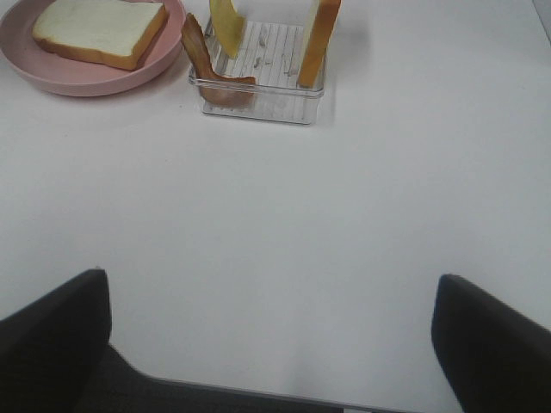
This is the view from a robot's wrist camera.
Input: Compare the depth of the point at 57,206 and the point at 205,112; which is closer to the camera?
Output: the point at 57,206
Input: Tell me how much more distant the point at 181,151 is than the point at 171,337.
Output: 0.10 m
Input: what depth is the point at 348,107 at
Output: 0.46 m
Input: Report the point-to-point distance between the point at 348,107 and the point at 362,248.
Output: 0.17 m
Input: Estimate depth: the point at 425,262.
Output: 0.36 m
Input: Estimate the camera's range to the point at 362,248.
Output: 0.37 m
Input: The point at 425,262 and the point at 181,151: distance?
Output: 0.25 m
